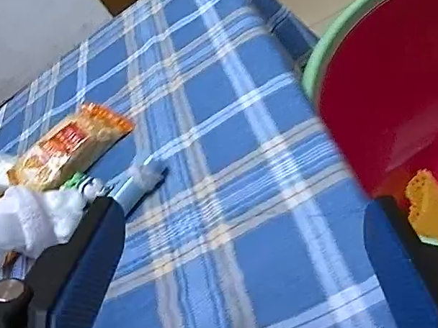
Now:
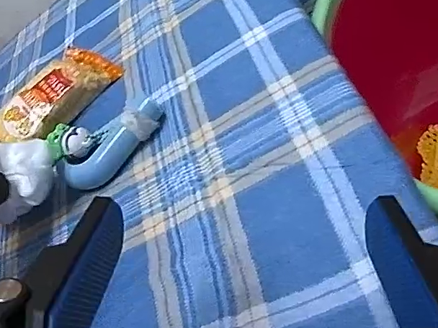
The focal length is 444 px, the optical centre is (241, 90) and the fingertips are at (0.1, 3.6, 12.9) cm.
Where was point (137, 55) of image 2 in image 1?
[145, 112]
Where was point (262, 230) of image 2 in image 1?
[255, 268]
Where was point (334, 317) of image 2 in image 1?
out of view
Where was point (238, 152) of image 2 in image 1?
[235, 202]
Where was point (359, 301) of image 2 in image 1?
[334, 327]
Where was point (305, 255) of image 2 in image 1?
[291, 289]
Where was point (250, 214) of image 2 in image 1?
[245, 255]
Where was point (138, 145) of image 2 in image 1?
[144, 195]
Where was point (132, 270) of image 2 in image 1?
[144, 304]
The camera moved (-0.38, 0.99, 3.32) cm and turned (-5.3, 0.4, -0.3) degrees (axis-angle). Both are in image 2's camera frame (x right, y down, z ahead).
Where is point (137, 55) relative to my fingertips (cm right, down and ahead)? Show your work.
In image 1: (145, 112)
Lens distortion: too large to triangulate
Estimated depth ≈ 30.6 cm
Right of the camera ≈ -7.4 cm
Down from the camera ≈ -2.5 cm
From the fingertips = (right, down, depth) - fingertips = (-7.4, -2.5, 30.6) - (0.1, 3.6, 12.9) = (-7.5, -6.1, 17.7) cm
Between the fingers? no
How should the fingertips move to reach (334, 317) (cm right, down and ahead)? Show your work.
In image 1: out of view, so can't triangulate
Estimated depth ≈ 13.6 cm
Right of the camera ≈ 3.2 cm
Down from the camera ≈ 7.8 cm
From the fingertips = (right, down, depth) - fingertips = (3.2, 7.8, 13.6) - (0.1, 3.6, 12.9) = (3.1, 4.2, 0.7) cm
Between the fingers? no
